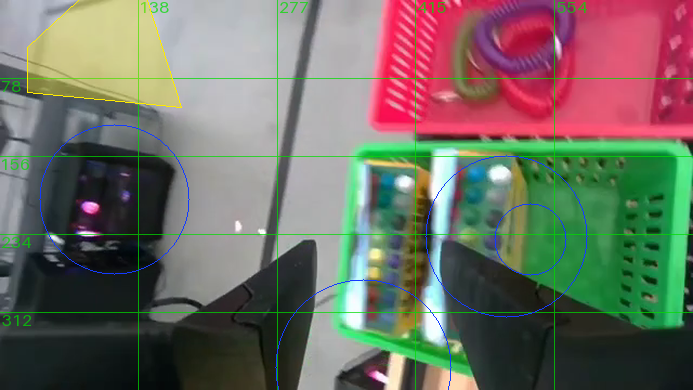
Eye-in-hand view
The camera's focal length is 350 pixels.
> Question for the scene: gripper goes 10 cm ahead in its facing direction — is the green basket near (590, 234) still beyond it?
nope
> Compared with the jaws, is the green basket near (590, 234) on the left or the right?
right
